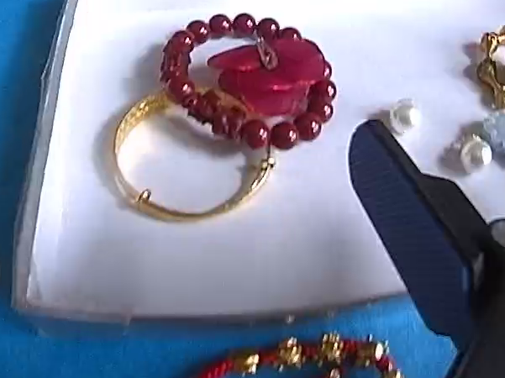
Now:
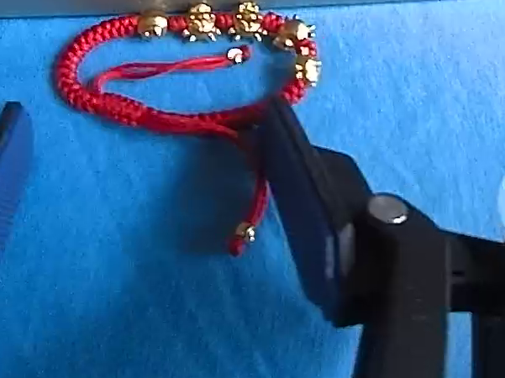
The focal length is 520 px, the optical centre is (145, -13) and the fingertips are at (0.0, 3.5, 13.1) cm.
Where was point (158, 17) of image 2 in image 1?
[251, 355]
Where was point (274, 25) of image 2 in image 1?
[353, 349]
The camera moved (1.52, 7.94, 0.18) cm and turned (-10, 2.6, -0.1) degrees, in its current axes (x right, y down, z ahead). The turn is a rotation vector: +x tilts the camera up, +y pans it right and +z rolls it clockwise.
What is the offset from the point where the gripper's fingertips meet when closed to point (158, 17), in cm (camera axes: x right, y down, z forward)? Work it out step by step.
Same point in image 1: (251, 355)
Lens distortion: too large to triangulate
Estimated depth ≈ 15.1 cm
Right of the camera = (x − centre x) × depth ÷ focal length = (158 − 145) × 15.1 ÷ 520 = 0.4 cm
Down from the camera = (y − centre y) × depth ÷ focal length = (17 − (-13)) × 15.1 ÷ 520 = 0.9 cm
Offset = (right, down, depth) − fingertips = (0.4, 0.9, 15.1) − (0.0, 3.5, 13.1) = (0.4, -2.6, 2.0) cm
Would the fingertips close on that exact spot? no
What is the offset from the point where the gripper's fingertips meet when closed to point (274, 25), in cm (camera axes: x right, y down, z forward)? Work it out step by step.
Same point in image 1: (353, 349)
Lens distortion: too large to triangulate
Estimated depth ≈ 14.8 cm
Right of the camera = (x − centre x) × depth ÷ focal length = (274 − 145) × 14.8 ÷ 520 = 3.7 cm
Down from the camera = (y − centre y) × depth ÷ focal length = (25 − (-13)) × 14.8 ÷ 520 = 1.1 cm
Offset = (right, down, depth) − fingertips = (3.7, 1.1, 14.8) − (0.0, 3.5, 13.1) = (3.7, -2.4, 1.7) cm
Would the fingertips close on that exact spot? no
